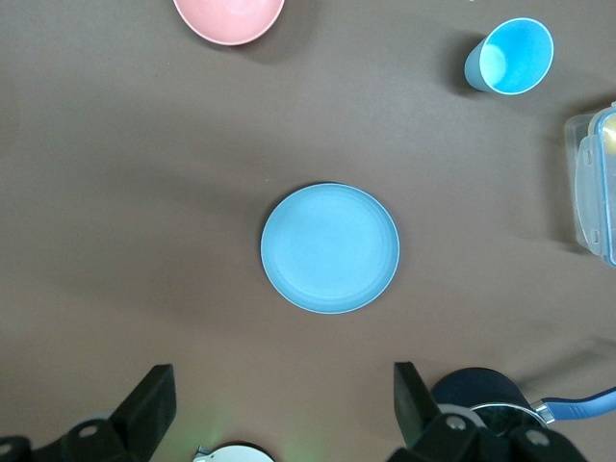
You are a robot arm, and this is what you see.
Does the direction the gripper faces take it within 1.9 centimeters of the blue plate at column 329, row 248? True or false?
False

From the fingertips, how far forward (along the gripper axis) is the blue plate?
39.1 centimeters

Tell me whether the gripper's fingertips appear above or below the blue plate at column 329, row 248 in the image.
Below

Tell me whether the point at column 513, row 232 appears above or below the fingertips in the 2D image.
Above

